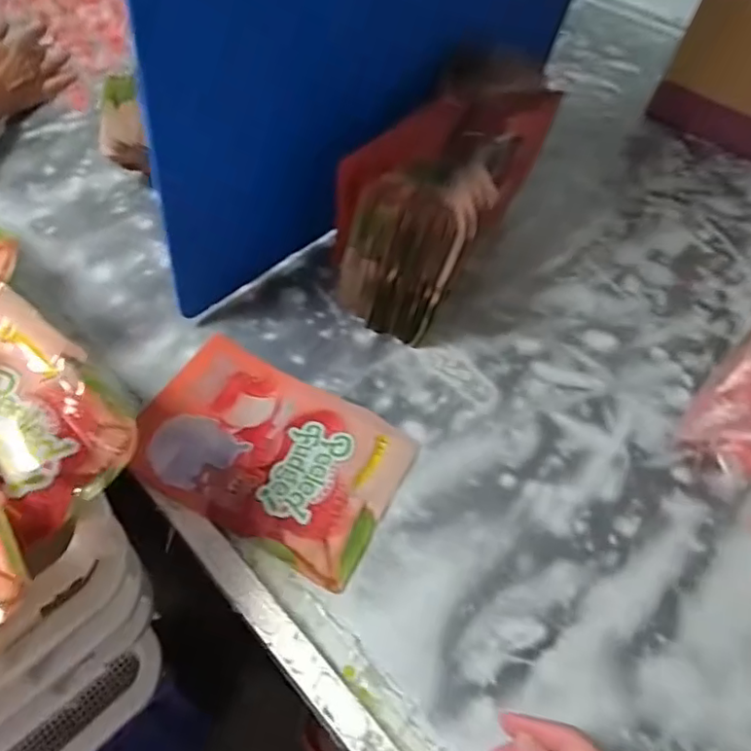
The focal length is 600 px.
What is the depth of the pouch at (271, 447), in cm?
52.4
